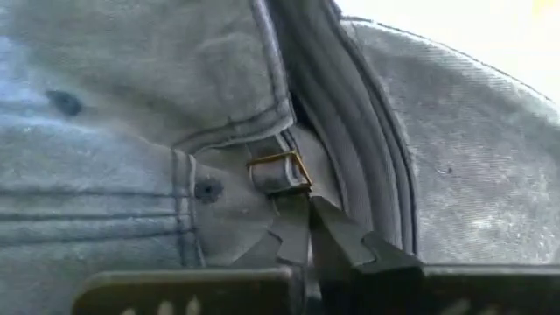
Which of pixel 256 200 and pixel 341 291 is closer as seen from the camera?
pixel 341 291

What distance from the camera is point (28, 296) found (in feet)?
0.277

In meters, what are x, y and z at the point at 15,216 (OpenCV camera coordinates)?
(-0.082, 0.017, 0.086)

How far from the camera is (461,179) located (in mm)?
120

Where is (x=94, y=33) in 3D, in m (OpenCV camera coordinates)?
(-0.065, -0.043, 0.097)

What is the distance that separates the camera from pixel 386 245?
6.8 centimetres

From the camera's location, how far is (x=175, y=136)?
10.5cm

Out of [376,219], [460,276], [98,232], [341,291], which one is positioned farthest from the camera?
[376,219]

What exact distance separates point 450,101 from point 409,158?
31mm

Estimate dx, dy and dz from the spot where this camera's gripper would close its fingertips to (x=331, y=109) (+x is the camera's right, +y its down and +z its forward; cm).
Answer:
(0.8, -3.8, 0.4)

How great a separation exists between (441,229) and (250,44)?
4.12 inches

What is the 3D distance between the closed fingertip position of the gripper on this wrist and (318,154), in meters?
0.022

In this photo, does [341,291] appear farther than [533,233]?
No

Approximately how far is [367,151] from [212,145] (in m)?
0.061

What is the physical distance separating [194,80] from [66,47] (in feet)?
0.144

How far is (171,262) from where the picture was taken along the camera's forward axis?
96 millimetres

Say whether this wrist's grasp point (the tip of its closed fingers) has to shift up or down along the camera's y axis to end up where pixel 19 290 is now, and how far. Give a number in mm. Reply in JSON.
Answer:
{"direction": "down", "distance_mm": 20}

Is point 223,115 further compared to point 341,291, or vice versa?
point 223,115

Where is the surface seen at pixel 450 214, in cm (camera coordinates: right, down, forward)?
(6.9, 2.3, 11.8)

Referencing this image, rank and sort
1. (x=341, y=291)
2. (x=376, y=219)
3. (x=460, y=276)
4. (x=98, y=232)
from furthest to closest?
(x=376, y=219), (x=98, y=232), (x=341, y=291), (x=460, y=276)

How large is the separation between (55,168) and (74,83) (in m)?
0.031

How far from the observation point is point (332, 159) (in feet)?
0.381

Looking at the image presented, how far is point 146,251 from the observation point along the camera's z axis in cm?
9.4

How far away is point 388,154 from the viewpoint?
4.43 inches

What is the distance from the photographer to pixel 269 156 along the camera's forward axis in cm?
10.9

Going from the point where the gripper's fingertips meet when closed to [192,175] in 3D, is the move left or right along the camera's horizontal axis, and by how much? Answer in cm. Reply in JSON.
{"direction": "left", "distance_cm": 4.4}

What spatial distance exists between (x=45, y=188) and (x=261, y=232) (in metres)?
0.071
